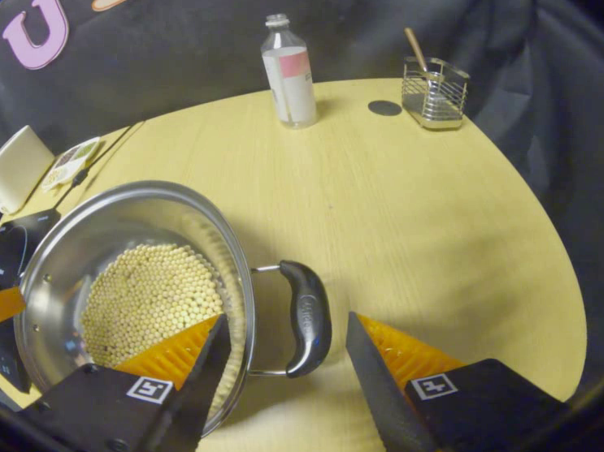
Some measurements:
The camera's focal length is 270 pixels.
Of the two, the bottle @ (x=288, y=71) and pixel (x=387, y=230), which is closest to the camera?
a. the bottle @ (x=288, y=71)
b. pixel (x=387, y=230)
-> b. pixel (x=387, y=230)
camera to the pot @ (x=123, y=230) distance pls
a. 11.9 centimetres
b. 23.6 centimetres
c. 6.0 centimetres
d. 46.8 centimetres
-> b. 23.6 centimetres
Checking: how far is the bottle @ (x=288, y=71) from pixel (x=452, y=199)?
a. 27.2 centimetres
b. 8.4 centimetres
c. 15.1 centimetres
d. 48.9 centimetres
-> a. 27.2 centimetres
